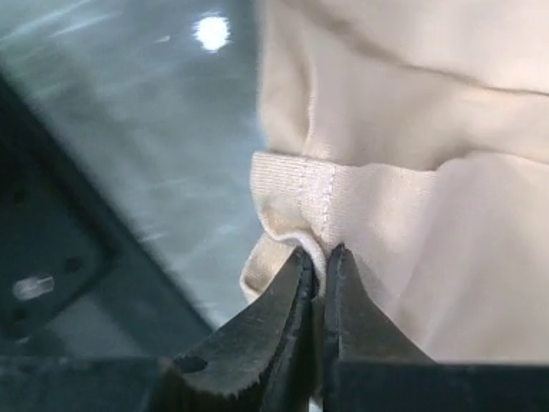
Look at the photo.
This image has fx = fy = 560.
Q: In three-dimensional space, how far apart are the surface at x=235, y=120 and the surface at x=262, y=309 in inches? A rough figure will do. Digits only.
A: 6
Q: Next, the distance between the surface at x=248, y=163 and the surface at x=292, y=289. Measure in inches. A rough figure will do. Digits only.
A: 5
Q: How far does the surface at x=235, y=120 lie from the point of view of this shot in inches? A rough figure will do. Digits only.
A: 10
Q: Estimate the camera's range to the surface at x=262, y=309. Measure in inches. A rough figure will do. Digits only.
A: 4
